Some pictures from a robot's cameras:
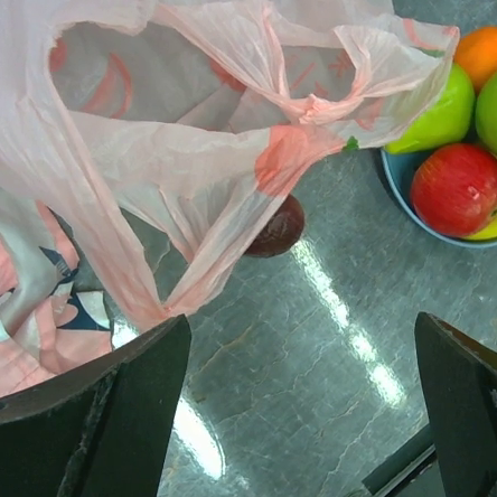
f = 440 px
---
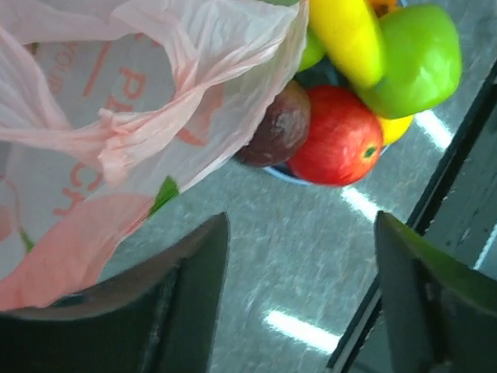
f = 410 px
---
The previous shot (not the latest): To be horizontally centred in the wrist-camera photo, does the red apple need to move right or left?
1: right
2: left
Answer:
2: left
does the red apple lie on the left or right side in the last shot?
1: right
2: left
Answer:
1: right
